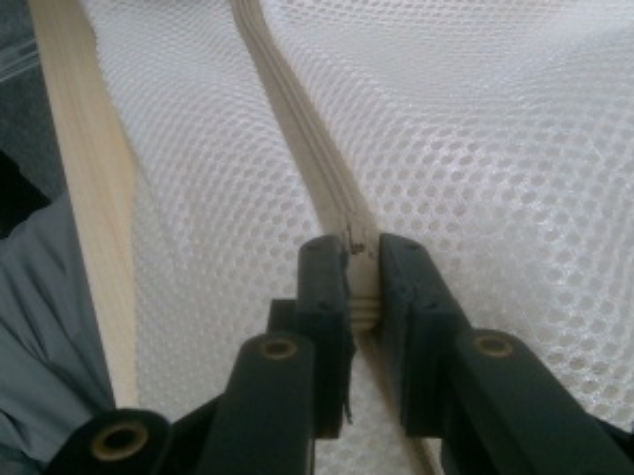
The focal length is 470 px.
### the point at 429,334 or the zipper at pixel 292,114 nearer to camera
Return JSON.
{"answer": "point at 429,334"}

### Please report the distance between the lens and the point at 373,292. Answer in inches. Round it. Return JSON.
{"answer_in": 4}

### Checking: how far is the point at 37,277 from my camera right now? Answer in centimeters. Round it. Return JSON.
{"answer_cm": 25}

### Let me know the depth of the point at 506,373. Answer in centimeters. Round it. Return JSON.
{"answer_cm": 6}

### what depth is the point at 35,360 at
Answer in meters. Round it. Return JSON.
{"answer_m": 0.23}

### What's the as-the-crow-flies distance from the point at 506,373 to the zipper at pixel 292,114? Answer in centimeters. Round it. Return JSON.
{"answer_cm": 12}

